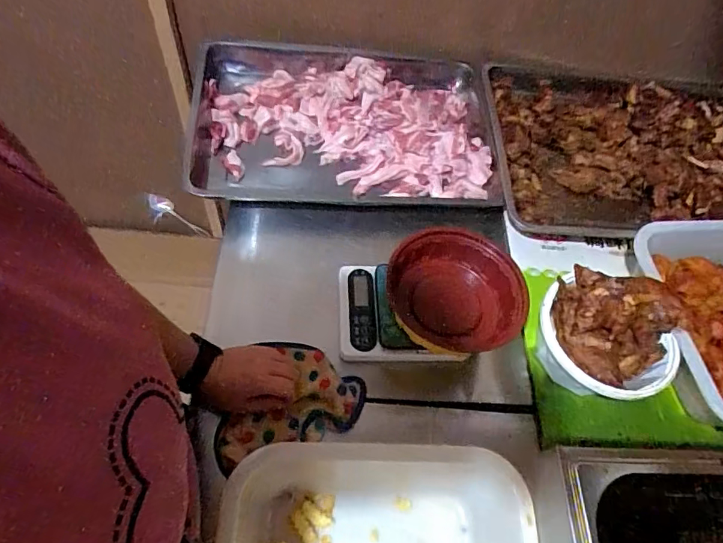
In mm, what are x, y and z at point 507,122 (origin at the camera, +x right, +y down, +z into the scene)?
(254, -259, 825)

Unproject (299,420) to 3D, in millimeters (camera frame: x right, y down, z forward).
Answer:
(-72, 174, 553)

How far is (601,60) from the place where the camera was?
0.887 m

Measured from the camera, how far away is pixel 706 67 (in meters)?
0.801

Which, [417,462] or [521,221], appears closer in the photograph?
[417,462]

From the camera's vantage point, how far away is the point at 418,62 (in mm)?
884

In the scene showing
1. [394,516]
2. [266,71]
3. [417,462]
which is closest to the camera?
[417,462]

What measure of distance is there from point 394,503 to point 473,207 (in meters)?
0.428

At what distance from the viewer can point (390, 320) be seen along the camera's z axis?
0.618m

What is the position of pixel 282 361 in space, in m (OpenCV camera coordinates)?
(-0.095, 0.108, 0.573)

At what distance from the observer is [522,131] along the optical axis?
818 millimetres

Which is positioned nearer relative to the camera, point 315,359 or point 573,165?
point 315,359

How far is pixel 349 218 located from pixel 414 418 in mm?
312

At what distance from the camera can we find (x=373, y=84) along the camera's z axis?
823 mm

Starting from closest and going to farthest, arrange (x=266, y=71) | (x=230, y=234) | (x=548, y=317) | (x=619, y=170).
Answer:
(x=548, y=317), (x=230, y=234), (x=619, y=170), (x=266, y=71)

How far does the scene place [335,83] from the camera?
32.87 inches

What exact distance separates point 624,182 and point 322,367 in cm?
57.5

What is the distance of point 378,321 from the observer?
61.6cm

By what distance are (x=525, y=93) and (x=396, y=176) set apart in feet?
1.147

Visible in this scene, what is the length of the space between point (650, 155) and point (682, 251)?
7.36 inches

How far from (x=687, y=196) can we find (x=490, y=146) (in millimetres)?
316

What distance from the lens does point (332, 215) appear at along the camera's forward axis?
0.733m

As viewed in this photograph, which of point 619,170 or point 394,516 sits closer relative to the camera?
point 394,516
